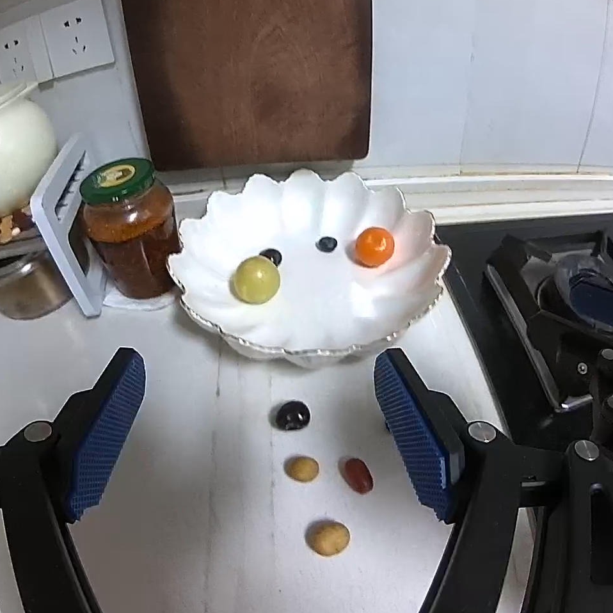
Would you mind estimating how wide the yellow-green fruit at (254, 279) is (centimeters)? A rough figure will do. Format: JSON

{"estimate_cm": 5}

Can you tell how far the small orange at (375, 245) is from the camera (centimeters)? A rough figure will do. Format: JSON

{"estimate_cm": 42}

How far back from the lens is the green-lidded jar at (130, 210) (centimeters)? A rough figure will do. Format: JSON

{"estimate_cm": 37}

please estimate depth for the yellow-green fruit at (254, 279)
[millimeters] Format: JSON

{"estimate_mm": 392}

